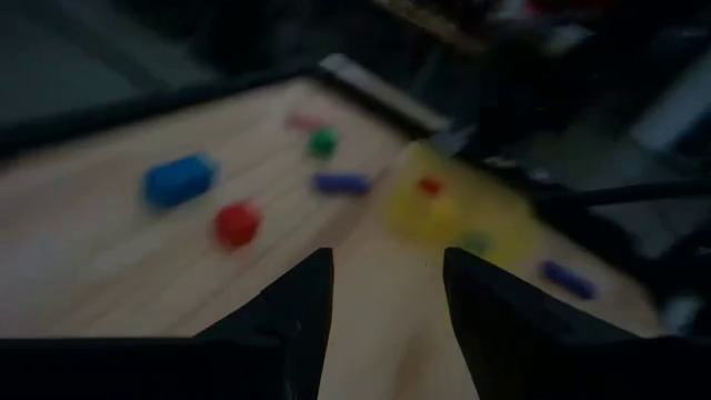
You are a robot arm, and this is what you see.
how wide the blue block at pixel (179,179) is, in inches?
I'd estimate 1.5 inches.
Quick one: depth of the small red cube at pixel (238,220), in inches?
Maybe 12.9 inches.
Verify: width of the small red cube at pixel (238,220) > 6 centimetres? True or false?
False.
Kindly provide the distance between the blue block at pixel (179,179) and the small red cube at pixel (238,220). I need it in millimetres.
Just about 72 millimetres.
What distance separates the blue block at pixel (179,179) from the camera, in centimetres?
About 33.9 centimetres.
